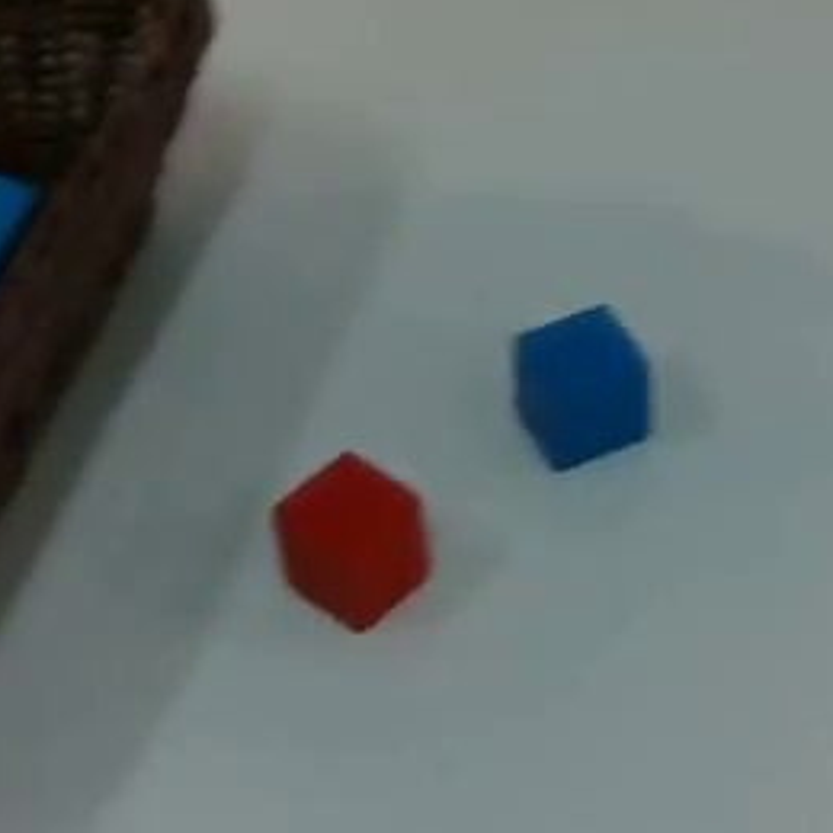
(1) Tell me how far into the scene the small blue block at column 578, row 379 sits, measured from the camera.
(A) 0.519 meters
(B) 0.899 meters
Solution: A
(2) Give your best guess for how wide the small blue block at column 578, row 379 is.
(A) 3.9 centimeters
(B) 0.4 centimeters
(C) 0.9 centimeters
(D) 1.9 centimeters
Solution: A
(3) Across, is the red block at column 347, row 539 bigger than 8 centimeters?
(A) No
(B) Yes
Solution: A
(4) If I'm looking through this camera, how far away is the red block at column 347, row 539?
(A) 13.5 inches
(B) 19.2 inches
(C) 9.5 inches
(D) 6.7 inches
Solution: B
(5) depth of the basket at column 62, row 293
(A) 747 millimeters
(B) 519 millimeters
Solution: B
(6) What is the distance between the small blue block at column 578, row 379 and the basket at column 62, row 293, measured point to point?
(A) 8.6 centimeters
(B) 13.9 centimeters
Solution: B
